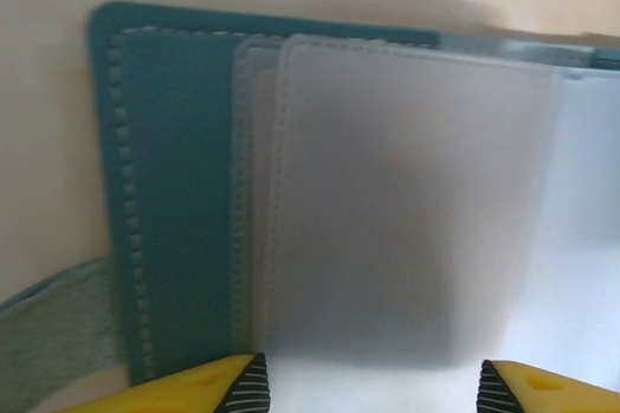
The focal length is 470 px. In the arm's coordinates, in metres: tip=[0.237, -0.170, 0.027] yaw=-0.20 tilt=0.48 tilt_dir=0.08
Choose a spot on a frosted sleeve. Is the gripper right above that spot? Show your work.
Frosted sleeve: pixel (402, 218)
Spot straight below the gripper: (357, 358)
Error right in the image ≈ 0.010 m
Error up in the image ≈ 0.031 m
Image right, in the arm's axes = (cos(yaw), sin(yaw)) = (cos(-0.20), sin(-0.20)) = (0.980, -0.199)
Image up, in the arm's axes = (-sin(yaw), cos(yaw)) = (0.199, 0.980)
Move = error right · image right + error up · image up = 0.010 · (0.980, -0.199) + 0.031 · (0.199, 0.980) = (0.016, 0.028) m
New position = tip + move = (0.237, -0.170) + (0.016, 0.028) = (0.253, -0.142) m
Length of the move = √(0.016² + 0.028²) = 0.032 m
Lined up (within 0.02 m)? 0.032 ≥ 0.02, so no
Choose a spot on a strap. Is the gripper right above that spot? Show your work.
Strap: pixel (55, 331)
Spot straight below the gripper: (357, 358)
Error right in the image ≈ -0.054 m
Error up in the image ≈ 0.017 m
Image right, in the arm's axes = (cos(yaw), sin(yaw)) = (cos(-0.20), sin(-0.20)) = (0.980, -0.199)
Image up, in the arm's axes = (-sin(yaw), cos(yaw)) = (0.199, 0.980)
Move = error right · image right + error up · image up = -0.054 · (0.980, -0.199) + 0.017 · (0.199, 0.980) = (-0.050, 0.027) m
New position = tip + move = (0.237, -0.170) + (-0.050, 0.027) = (0.187, -0.143) m
Length of the move = √((-0.050)² + 0.027²) = 0.057 m
Lined up (within 0.02 m)? 0.057 ≥ 0.02, so no
